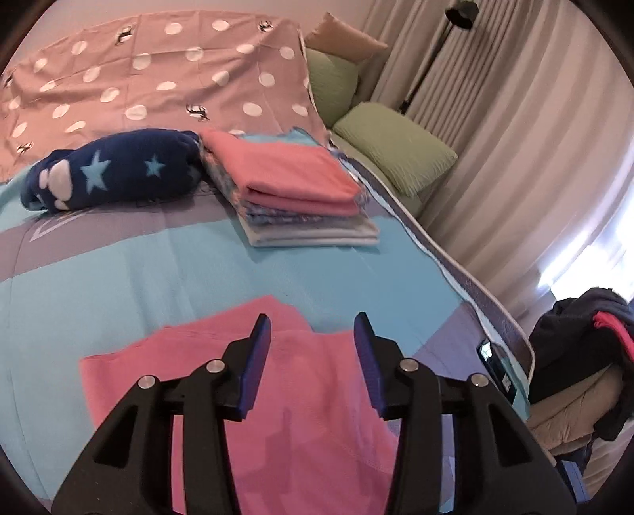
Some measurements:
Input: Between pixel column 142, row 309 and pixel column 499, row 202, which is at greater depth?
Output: pixel column 499, row 202
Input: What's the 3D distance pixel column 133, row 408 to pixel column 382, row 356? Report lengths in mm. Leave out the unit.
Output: 87
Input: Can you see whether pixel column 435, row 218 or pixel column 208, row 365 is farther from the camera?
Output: pixel column 435, row 218
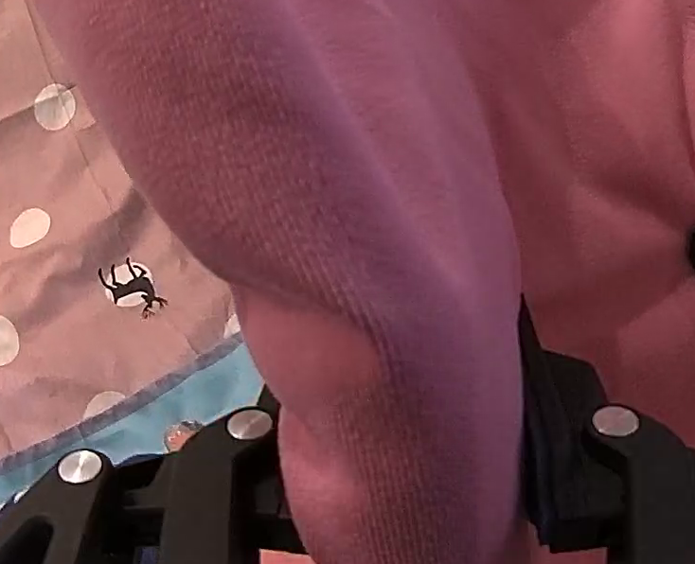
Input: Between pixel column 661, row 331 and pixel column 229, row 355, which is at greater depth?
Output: pixel column 229, row 355
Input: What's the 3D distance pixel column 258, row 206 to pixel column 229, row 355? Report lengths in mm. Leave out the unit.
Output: 604
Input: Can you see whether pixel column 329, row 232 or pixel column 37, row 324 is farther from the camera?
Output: pixel column 37, row 324
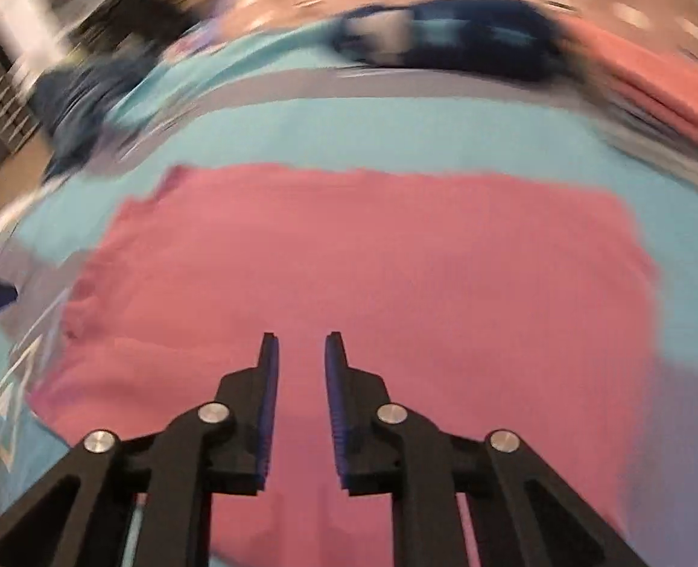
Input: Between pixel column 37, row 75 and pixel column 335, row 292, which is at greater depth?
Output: pixel column 37, row 75
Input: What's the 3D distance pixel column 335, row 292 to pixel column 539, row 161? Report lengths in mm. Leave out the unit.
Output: 197
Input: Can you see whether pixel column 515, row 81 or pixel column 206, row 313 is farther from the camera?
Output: pixel column 515, row 81
